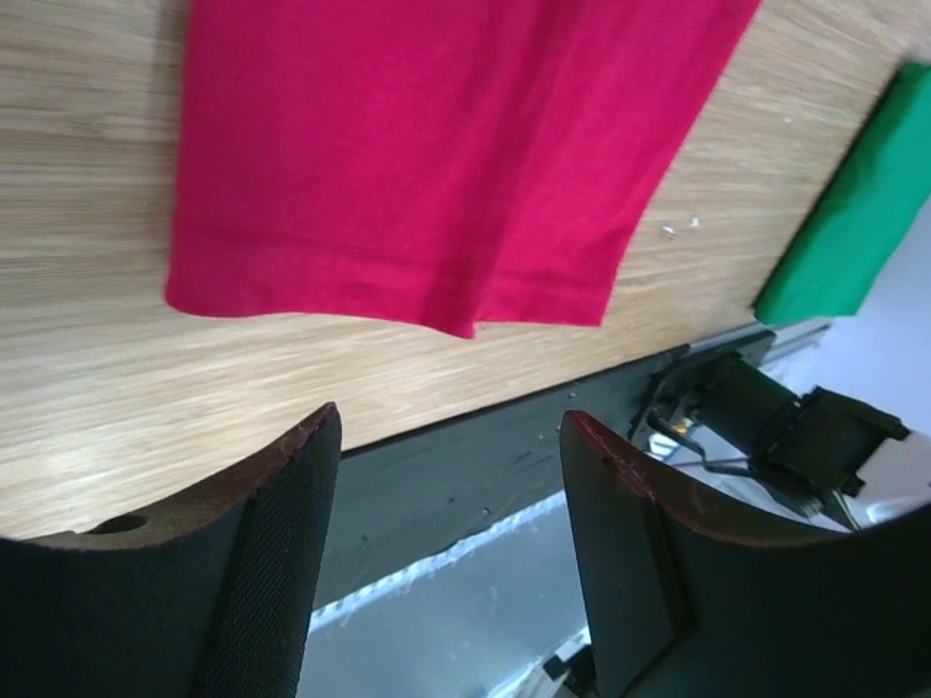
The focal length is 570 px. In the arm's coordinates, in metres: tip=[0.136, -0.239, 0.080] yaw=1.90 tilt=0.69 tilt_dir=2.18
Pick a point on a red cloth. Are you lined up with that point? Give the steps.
Red cloth: pixel (444, 166)
Spot straight below the gripper: (329, 304)
Offset right in the picture ≈ 0.046 m
Offset up in the picture ≈ 0.036 m
Picture right, in the arm's axes = (cos(yaw), sin(yaw)) = (cos(1.90), sin(1.90)) = (-0.323, 0.946)
Picture up, in the arm's axes = (-sin(yaw), cos(yaw)) = (-0.946, -0.323)
Move = offset right · picture right + offset up · picture up = 0.046 · (-0.323, 0.946) + 0.036 · (-0.946, -0.323) = (-0.049, 0.032) m
Target = tip + move = (0.136, -0.239) + (-0.049, 0.032) = (0.087, -0.207) m
Length of the move = √((-0.049)² + 0.032²) = 0.059 m
Lined up (within 0.02 m)? 0.059 ≥ 0.02, so no
